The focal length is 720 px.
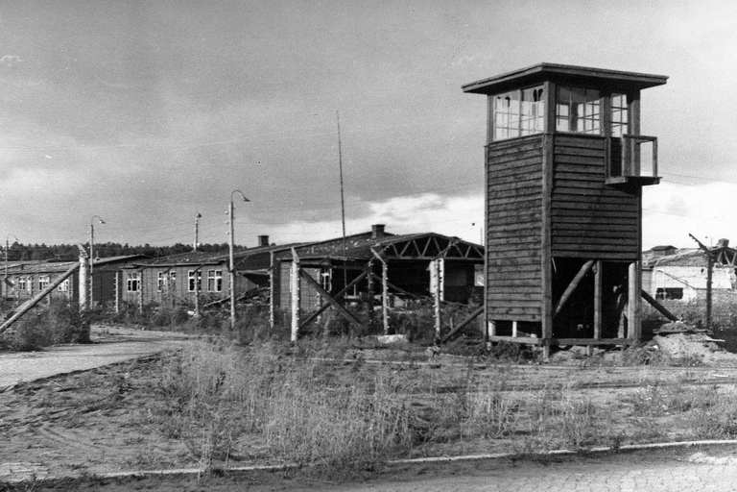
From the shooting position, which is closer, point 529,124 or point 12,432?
point 12,432

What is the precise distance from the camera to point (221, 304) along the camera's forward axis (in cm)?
3825

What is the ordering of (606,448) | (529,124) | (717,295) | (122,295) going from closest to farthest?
1. (606,448)
2. (529,124)
3. (717,295)
4. (122,295)

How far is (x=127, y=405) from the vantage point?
34.6 ft

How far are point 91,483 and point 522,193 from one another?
13.8 metres

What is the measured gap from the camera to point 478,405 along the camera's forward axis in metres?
10.0

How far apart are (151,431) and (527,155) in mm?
12428

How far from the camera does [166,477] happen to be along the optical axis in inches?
286

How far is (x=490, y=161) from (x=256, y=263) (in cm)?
2854

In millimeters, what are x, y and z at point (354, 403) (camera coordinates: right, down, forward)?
(-179, 2015, 9203)

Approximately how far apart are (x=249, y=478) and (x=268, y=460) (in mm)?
618

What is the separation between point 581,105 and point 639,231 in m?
3.62

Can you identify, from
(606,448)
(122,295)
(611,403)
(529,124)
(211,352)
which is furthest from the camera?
(122,295)

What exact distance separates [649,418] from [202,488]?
258 inches

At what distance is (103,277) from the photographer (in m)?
59.6

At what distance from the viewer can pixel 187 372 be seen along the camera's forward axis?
12.3 m

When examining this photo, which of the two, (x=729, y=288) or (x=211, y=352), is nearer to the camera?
(x=211, y=352)

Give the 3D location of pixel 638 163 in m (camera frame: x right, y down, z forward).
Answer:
(6.79, -2.06, 18.00)

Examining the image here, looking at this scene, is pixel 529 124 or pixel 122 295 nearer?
pixel 529 124

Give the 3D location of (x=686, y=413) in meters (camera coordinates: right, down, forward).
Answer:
(4.69, 2.47, 10.57)

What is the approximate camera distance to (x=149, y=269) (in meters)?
54.6

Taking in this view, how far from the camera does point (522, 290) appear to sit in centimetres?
1859

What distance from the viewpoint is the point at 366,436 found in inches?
332
